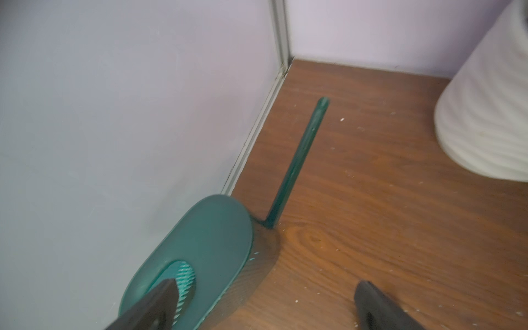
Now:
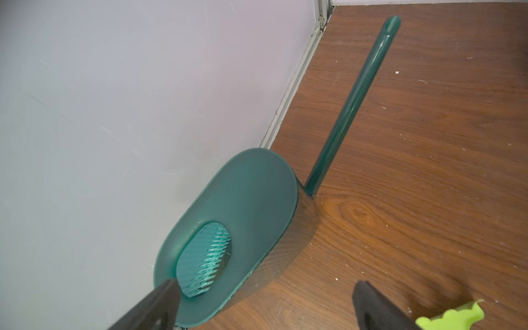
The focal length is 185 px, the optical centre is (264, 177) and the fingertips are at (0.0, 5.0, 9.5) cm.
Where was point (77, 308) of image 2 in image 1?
out of view
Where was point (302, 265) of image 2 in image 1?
[266, 290]
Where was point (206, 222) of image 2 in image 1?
[172, 261]
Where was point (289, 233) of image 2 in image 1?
[251, 264]
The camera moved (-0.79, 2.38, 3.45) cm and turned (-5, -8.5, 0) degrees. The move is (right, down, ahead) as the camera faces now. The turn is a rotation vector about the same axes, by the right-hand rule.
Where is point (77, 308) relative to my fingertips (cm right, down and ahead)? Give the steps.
Match in image 1: out of view, so can't triangulate
Depth by eye ≈ 21.6 cm
Right of the camera ≈ -22.0 cm
Down from the camera ≈ 14.2 cm
Offset = (right, down, depth) − fingertips = (-22.0, 14.2, 21.6) − (0.0, 5.0, 9.5) = (-22.0, 9.2, 12.1) cm
Is that point where the fingertips would close? no
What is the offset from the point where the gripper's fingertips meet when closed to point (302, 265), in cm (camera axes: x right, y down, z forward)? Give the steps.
Match in image 1: (266, 290)
Lens distortion: small
With the camera's turn undone = (266, 290) rotated by (5, 8.5, 0) degrees = (293, 270)
Parallax in x = 293 − 302 = -9 px, too small to triangulate
Depth by eye ≈ 27.9 cm
Right of the camera ≈ 5.7 cm
Down from the camera ≈ 12.3 cm
Offset = (right, down, depth) − fingertips = (5.7, 12.3, 27.9) − (0.0, 5.0, 9.5) = (5.7, 7.3, 18.4) cm
Is that point where the fingertips would close? no
